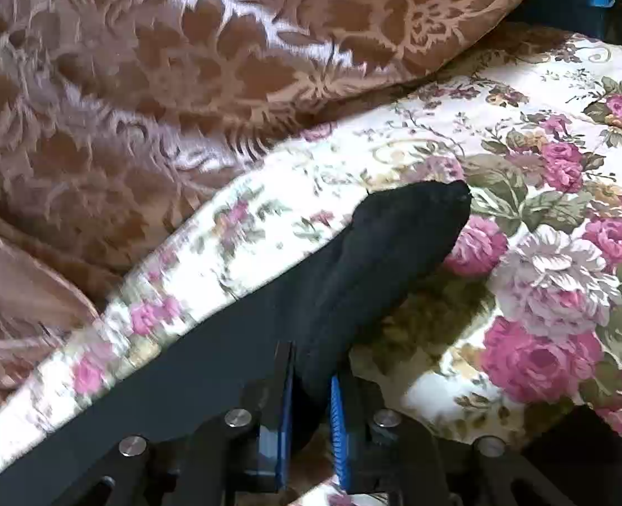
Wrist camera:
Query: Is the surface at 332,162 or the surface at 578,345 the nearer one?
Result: surface at 578,345
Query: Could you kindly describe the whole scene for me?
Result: A piece of black cloth lies across a white fabric printed with pink and white flowers and green leaves. A shiny brown patterned fabric is bunched up behind it. Two black gripper jaws with blue inner pads reach in from the bottom of the picture.
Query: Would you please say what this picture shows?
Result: A gripper with two jaws is positioned at a piece of black cloth lying on a white fabric printed with pink flowers.
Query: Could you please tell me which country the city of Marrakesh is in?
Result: Morocco
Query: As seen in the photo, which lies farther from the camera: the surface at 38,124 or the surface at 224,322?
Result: surface at 38,124
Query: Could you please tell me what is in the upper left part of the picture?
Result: It is a shiny brown fabric with a leafy, floral pattern.
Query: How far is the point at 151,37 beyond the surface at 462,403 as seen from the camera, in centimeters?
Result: 10.7
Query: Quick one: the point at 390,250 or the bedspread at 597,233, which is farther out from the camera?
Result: bedspread
